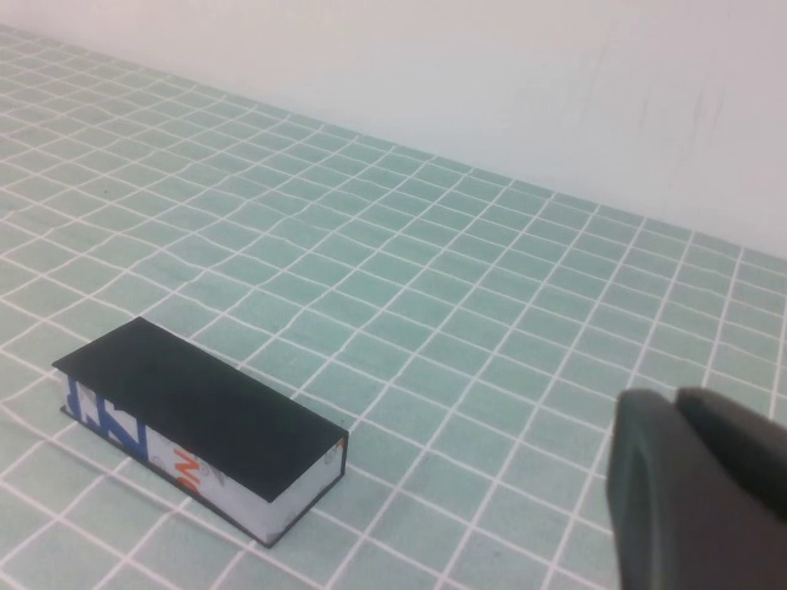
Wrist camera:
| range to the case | 42.7 cm |
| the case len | 17.2 cm |
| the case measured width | 7.4 cm |
